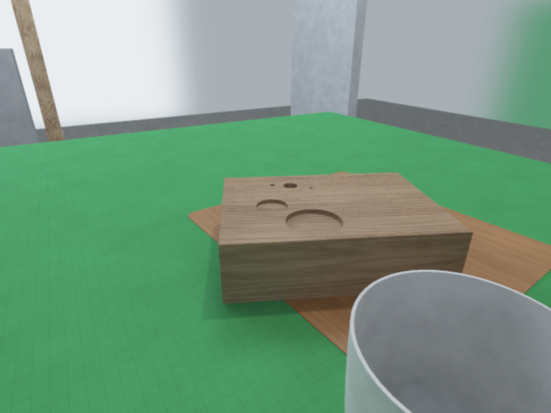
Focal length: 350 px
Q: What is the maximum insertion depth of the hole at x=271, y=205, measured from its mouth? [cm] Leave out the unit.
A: 0.4
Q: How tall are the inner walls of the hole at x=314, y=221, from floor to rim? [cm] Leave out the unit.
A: 0.4
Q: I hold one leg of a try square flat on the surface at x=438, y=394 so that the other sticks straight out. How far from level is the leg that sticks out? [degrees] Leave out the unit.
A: 89
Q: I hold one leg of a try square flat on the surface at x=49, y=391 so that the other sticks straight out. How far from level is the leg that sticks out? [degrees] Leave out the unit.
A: 90
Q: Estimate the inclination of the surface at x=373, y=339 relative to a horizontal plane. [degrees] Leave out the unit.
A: 87
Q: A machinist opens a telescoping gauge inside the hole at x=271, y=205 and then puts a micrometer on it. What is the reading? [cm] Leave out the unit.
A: 2.8
